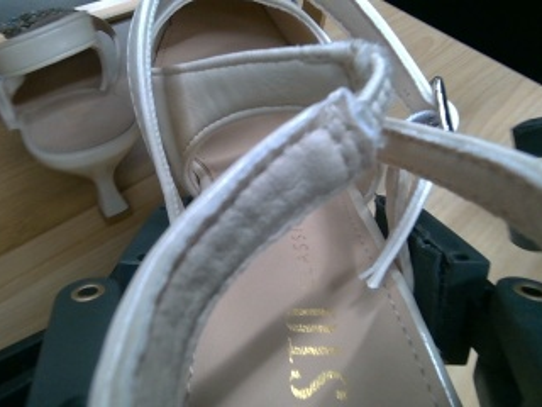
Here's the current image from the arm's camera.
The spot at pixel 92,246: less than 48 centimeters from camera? Yep.
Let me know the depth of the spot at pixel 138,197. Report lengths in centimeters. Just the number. 22.6
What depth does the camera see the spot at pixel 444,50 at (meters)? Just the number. 0.381
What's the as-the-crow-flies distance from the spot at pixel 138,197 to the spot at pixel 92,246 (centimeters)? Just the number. 4.0
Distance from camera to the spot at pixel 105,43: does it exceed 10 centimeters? Yep.
